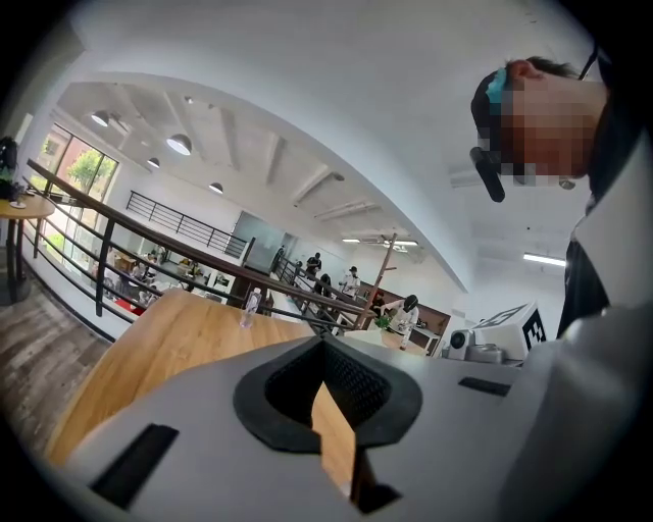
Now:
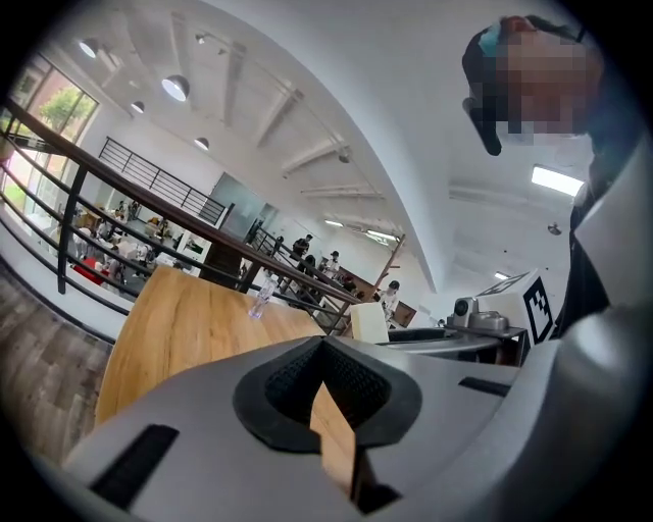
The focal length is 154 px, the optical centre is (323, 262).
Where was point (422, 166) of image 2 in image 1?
[410, 163]
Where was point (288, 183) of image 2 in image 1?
[301, 210]
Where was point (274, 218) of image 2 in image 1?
[295, 246]
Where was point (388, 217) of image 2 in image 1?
[399, 224]
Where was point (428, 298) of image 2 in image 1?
[460, 300]
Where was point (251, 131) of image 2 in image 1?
[258, 170]
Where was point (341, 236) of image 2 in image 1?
[360, 251]
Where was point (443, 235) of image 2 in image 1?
[458, 228]
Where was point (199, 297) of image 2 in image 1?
[199, 310]
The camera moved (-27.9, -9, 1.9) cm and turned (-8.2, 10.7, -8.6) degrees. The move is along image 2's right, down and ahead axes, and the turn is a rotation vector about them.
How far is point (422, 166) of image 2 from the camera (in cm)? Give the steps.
Match in image 1: (410, 163)
Lens distortion: too large to triangulate
Depth by eye ≈ 157.3 cm
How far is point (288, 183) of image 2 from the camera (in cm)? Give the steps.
Match in image 1: (301, 210)
Lens distortion: too large to triangulate
Depth by eye ≈ 604.6 cm
